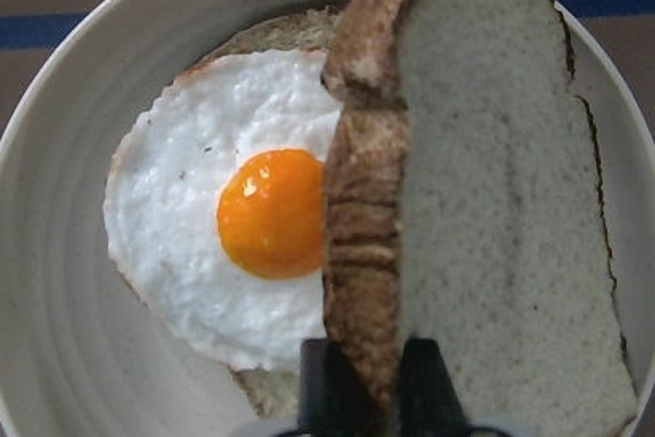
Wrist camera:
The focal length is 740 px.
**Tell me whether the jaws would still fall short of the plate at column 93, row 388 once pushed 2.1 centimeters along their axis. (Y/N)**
Y

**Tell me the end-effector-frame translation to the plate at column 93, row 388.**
Move the gripper 7.5 centimeters to the left, 2.3 centimeters down and 4.9 centimeters forward.

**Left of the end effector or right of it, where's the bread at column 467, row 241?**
Pretty sure it's right.

